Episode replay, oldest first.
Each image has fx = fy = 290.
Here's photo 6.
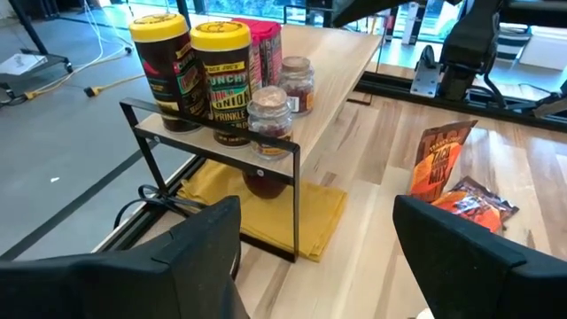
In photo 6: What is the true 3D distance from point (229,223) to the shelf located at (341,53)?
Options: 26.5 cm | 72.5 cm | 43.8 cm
43.8 cm
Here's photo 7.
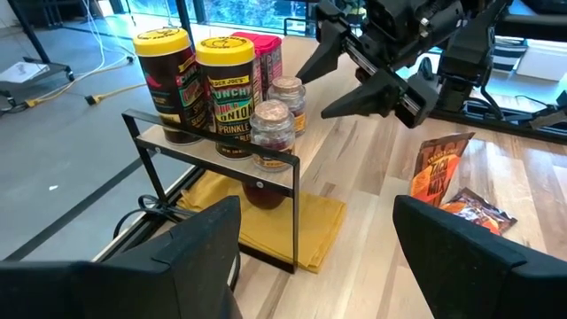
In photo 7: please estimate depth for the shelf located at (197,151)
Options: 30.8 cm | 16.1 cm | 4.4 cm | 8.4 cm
30.8 cm
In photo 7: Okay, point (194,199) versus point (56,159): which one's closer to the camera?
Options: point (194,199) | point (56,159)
point (194,199)
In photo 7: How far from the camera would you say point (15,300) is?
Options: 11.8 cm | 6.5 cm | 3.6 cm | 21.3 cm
3.6 cm
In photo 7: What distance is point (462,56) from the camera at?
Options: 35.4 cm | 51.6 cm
51.6 cm
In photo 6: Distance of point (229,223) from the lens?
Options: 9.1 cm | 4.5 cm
9.1 cm
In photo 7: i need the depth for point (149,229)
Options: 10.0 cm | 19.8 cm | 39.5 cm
39.5 cm
